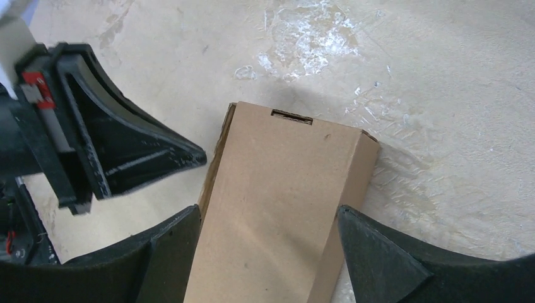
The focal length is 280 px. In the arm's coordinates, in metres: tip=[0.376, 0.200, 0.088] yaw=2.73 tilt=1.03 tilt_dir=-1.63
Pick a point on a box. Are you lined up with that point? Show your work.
Box: pixel (290, 170)
Spot straight below the gripper: (287, 202)
Offset right in the image ≈ 0.002 m
Offset up in the image ≈ 0.020 m
Image right, in the arm's axes = (cos(yaw), sin(yaw)) = (cos(2.73), sin(2.73)) = (-0.916, 0.400)
Image up, in the arm's axes = (-sin(yaw), cos(yaw)) = (-0.400, -0.916)
Move = offset right × image right + offset up × image up = 0.002 × (-0.916, 0.400) + 0.020 × (-0.400, -0.916) = (-0.010, -0.018) m
Goal = tip + move = (0.376, 0.200) + (-0.010, -0.018) = (0.366, 0.182) m
Length of the move = √((-0.010)² + (-0.018)²) = 0.021 m
Lined up (within 0.02 m)? 0.021 ≥ 0.02, so no
